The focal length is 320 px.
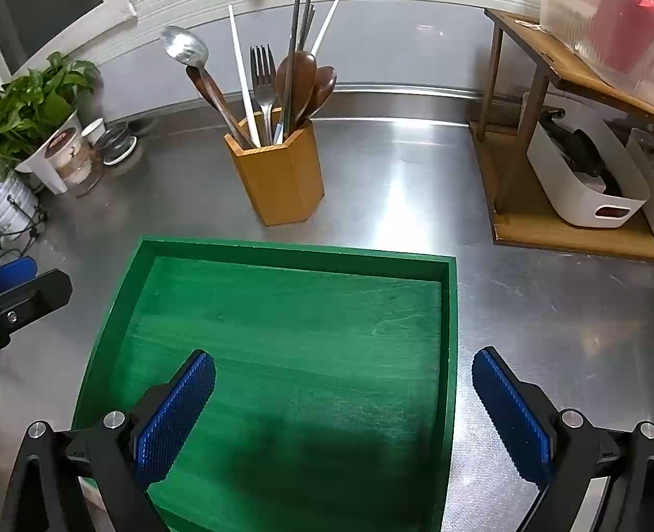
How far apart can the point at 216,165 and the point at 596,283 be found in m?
0.516

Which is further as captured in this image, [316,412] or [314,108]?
[314,108]

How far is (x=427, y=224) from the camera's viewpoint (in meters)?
0.327

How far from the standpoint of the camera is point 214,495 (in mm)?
197

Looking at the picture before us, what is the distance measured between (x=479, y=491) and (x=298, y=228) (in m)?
0.309

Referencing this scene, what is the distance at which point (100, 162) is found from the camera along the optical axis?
0.489 metres

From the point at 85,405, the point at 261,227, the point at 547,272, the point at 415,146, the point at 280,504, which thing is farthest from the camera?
the point at 415,146

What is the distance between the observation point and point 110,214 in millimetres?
414

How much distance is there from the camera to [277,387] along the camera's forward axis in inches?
9.60

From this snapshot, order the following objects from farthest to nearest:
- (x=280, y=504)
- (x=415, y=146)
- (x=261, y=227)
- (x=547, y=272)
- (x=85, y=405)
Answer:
(x=415, y=146) > (x=261, y=227) > (x=547, y=272) > (x=85, y=405) > (x=280, y=504)

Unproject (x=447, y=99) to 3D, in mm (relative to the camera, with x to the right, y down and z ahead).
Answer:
(174, -242, 396)

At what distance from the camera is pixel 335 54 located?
38.3 cm

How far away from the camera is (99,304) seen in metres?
0.324

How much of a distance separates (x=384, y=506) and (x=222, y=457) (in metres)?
0.132

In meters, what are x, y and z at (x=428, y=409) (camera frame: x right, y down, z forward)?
(0.077, 0.110, 0.218)

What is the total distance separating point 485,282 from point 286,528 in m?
0.279

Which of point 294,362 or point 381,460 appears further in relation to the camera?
point 294,362

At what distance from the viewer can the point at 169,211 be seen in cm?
39.1

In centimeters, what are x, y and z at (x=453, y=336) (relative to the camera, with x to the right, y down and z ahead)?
(9.1, 5.1, 21.5)

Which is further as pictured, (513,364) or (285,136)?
(285,136)

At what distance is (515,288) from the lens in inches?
10.71

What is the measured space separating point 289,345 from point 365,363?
65 millimetres

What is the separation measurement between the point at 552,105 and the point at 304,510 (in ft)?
1.873
